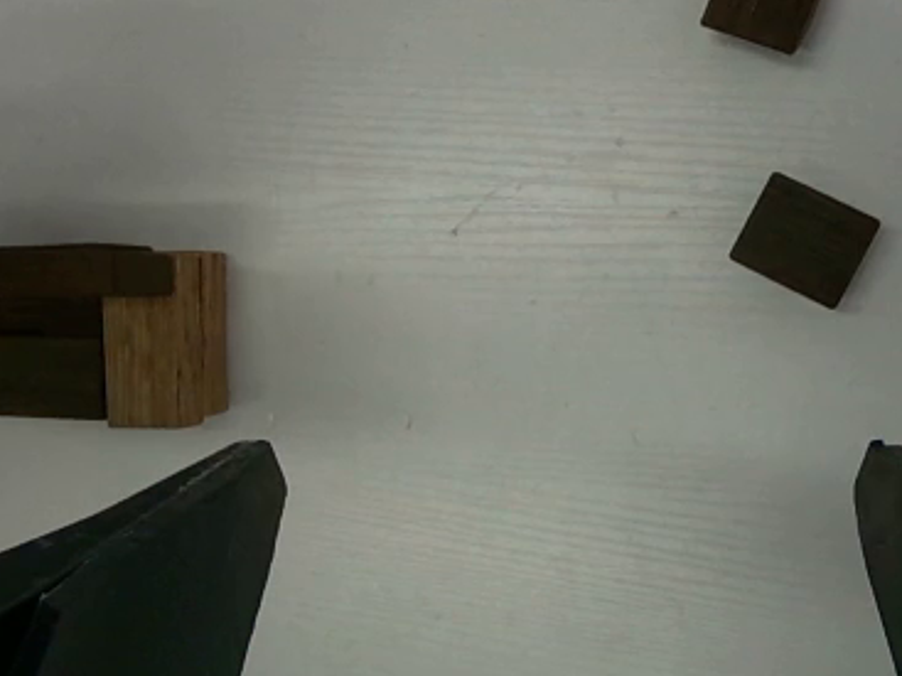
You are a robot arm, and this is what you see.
required jaw opening for the small dark block near column 802, row 239 (centimetres): 3.4
the small dark block near column 802, row 239 depth (centimetres): 28.7
